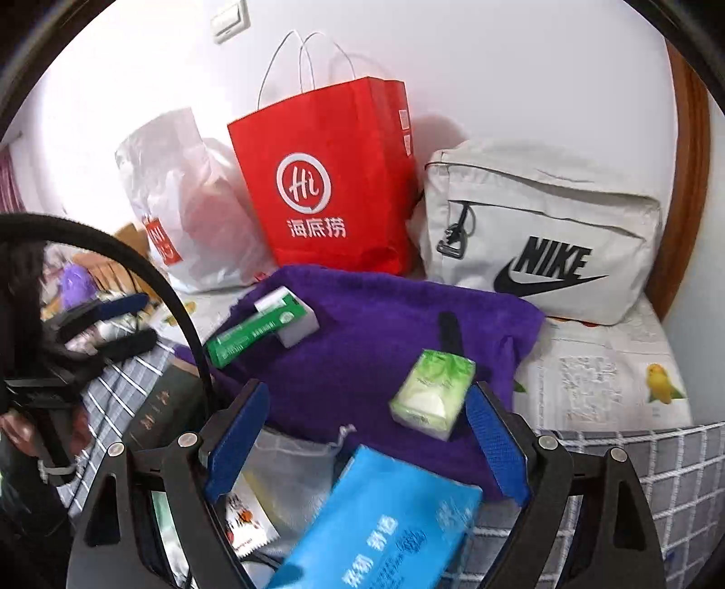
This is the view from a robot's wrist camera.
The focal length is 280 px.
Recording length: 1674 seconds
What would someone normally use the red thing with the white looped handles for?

Carrying purchases or takeaway

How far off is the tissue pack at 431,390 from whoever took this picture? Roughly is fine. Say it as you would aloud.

Nine inches.

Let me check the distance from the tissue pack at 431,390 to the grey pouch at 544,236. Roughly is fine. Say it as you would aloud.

Eight inches.

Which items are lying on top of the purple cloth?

A green and white box and a light green and white package are lying on the cloth.

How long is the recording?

The recording is 1674 seconds long.

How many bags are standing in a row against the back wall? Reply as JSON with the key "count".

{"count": 3}

